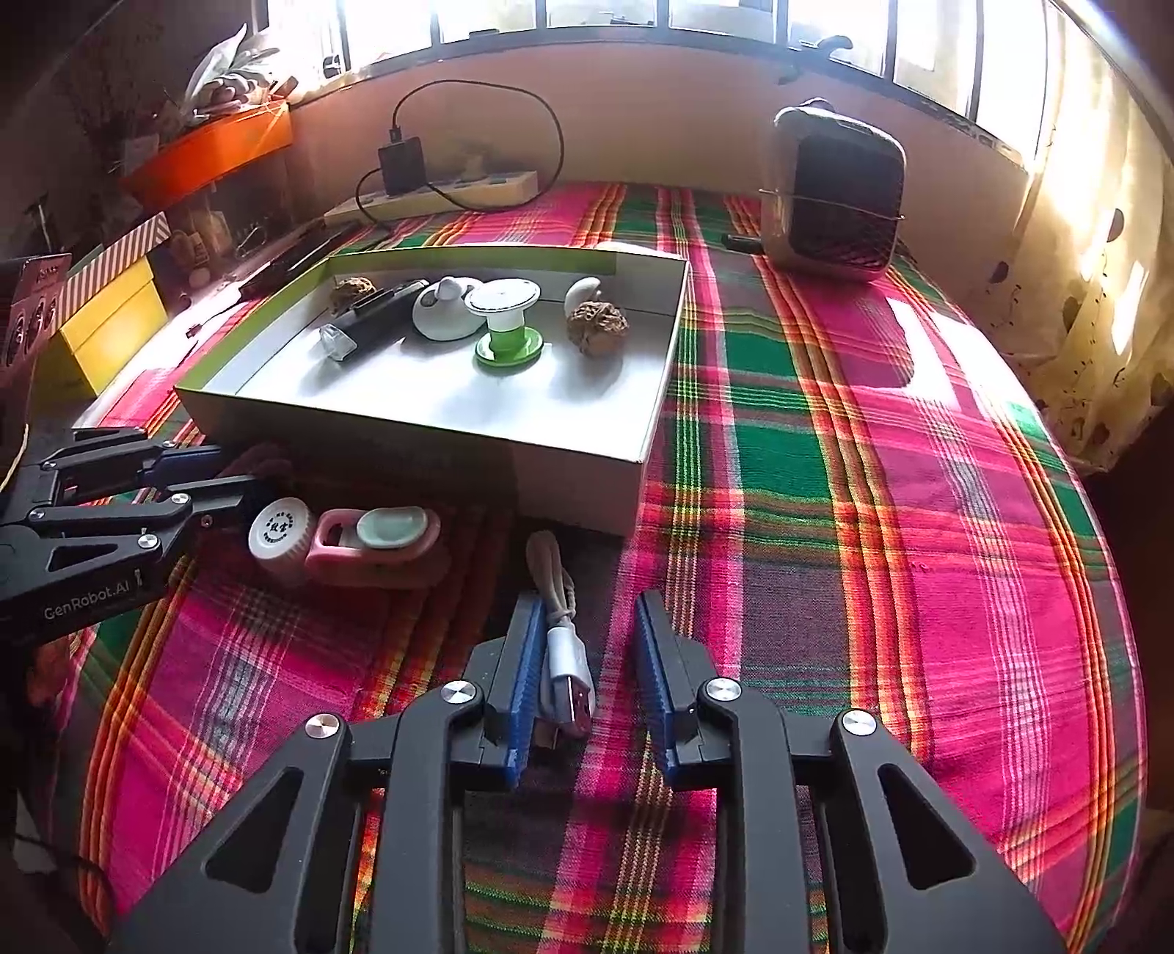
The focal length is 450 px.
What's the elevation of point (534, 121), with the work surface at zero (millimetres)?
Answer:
87
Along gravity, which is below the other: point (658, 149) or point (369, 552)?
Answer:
point (369, 552)
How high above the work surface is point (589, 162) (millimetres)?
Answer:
27
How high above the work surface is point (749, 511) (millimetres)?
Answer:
0
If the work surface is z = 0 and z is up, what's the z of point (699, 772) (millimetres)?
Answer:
42
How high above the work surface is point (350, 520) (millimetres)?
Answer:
19
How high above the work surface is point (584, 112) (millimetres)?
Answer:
97
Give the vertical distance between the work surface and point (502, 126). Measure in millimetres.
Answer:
84
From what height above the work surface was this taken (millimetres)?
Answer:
123
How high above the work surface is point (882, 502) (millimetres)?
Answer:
0
